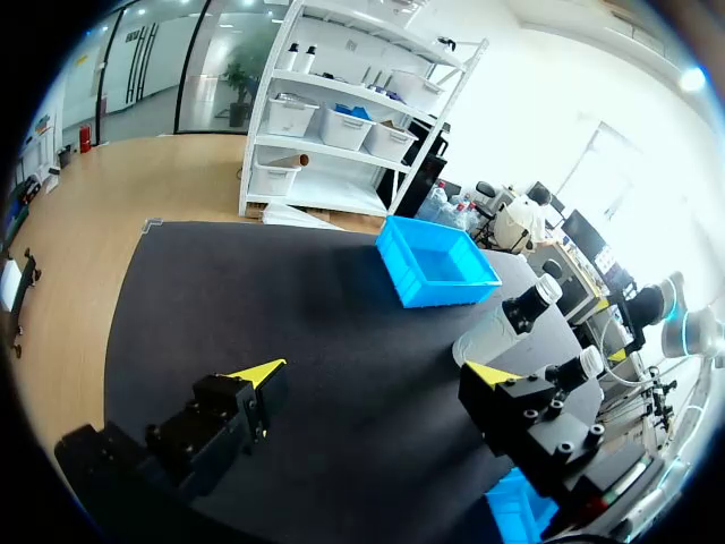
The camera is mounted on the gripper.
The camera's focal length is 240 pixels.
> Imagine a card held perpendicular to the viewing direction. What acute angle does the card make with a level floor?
48 degrees
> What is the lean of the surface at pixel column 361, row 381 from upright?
90 degrees
